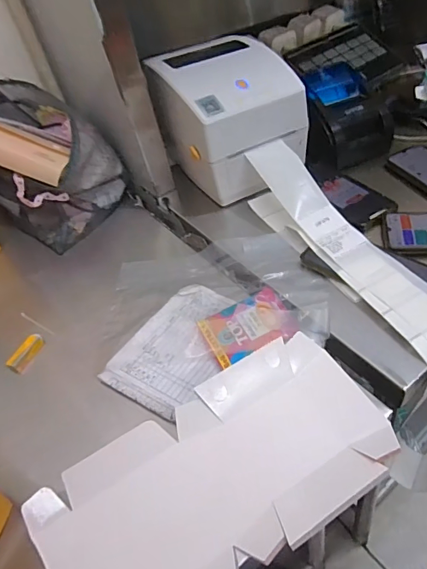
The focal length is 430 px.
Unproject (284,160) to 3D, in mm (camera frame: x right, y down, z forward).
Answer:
(107, -179, 621)

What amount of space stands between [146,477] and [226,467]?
0.076 meters

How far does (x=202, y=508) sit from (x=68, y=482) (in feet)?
0.420

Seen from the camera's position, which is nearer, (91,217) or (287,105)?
(287,105)

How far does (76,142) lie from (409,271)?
511mm

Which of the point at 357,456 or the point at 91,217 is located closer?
the point at 357,456

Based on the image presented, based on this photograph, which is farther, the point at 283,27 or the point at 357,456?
the point at 283,27

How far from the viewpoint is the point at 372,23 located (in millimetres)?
1061

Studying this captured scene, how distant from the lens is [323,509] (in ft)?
1.164

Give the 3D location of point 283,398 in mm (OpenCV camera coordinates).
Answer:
(73, 115, 427)

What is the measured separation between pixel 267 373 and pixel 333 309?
0.117 meters

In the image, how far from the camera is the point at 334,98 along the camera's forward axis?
0.735 meters

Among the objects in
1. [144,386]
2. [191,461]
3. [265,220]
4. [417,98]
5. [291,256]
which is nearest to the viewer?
[191,461]

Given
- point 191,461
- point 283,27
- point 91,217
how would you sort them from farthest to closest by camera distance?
point 283,27, point 91,217, point 191,461

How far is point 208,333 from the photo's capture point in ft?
1.722

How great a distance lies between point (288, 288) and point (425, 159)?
35.9 centimetres

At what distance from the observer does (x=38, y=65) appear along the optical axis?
0.815 m

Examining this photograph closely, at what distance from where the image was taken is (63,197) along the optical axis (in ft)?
2.331

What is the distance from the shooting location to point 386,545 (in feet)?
3.345

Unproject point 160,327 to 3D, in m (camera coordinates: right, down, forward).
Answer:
(-0.061, 0.055, 0.554)

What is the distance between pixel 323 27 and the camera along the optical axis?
41.23 inches

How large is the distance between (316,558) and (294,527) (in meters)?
0.651

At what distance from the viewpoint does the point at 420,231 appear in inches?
21.50
